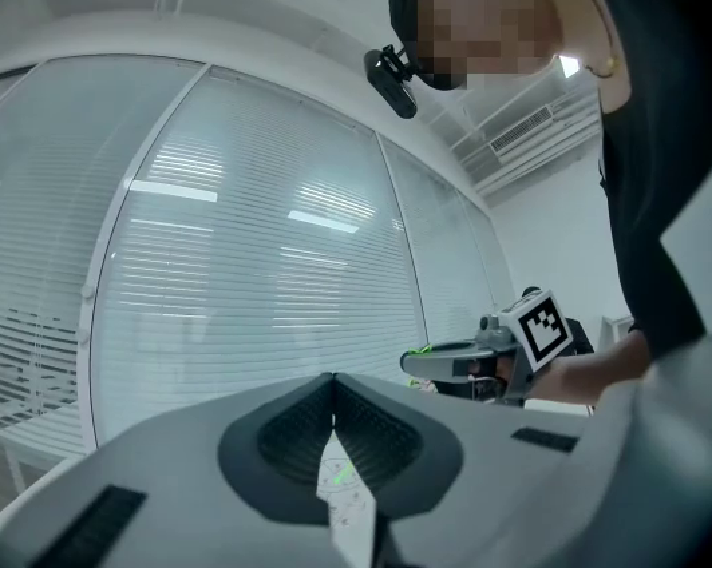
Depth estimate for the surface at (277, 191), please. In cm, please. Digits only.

61.8

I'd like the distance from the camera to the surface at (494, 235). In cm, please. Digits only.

242.3

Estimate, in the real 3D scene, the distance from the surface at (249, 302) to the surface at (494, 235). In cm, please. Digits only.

295.6

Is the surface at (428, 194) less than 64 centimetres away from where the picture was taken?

no

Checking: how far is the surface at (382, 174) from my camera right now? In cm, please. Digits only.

105.6

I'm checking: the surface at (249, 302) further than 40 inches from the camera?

no

